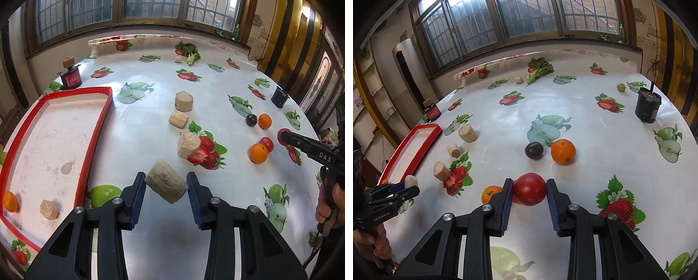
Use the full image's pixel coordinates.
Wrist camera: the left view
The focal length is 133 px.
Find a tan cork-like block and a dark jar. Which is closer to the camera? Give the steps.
Tan cork-like block: at (165, 187), depth ~ 10.2 cm
Dark jar: at (70, 76), depth ~ 25.4 cm
Depths: 10.2 < 25.4
Closer to the camera: tan cork-like block
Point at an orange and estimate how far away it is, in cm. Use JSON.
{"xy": [258, 153], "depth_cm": 18.0}
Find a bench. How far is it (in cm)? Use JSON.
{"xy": [151, 129], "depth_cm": 21.7}
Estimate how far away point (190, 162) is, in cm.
18.5
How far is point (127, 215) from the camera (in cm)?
6.9
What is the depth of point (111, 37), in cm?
37.9
